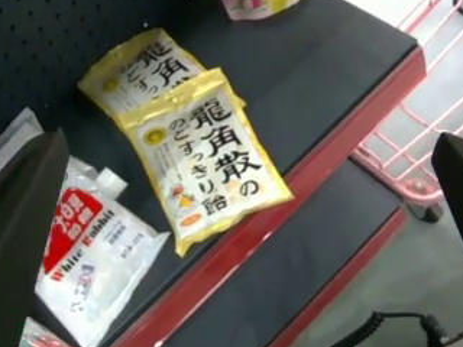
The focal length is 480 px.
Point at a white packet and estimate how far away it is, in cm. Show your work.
Pixel: (104, 246)
Opposite edges: (50, 308), (118, 202)
Apparent size = sqrt((118 - 50)^2 + (308 - 202)^2) = 126 px
True size: about 12.3 cm
Distance from the camera = focal length * true size / apparent size = 480 * 12.3 / 126 = 46.9 cm
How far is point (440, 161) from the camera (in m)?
0.12
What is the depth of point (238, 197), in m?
0.49
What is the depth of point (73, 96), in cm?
62.1
